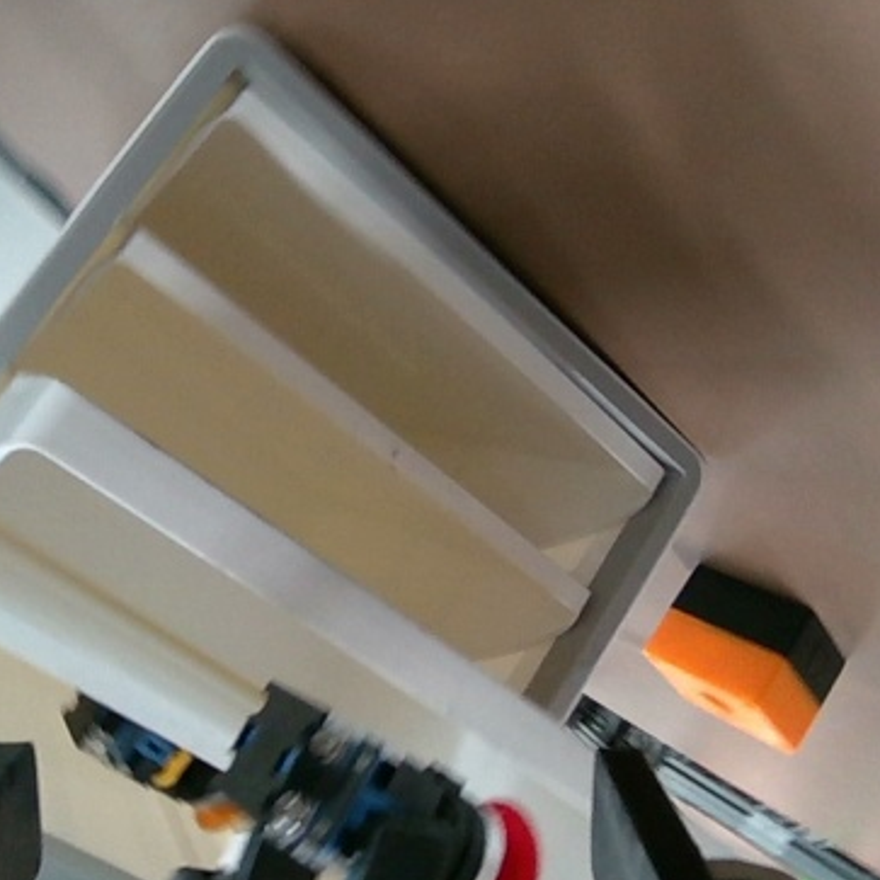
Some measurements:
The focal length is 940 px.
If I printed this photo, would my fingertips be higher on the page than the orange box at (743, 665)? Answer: No.
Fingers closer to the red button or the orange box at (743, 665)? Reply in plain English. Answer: The red button.
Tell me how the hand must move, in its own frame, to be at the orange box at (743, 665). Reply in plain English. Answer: You'd move 21.5 cm right, 9.3 cm down and 34.9 cm forward.
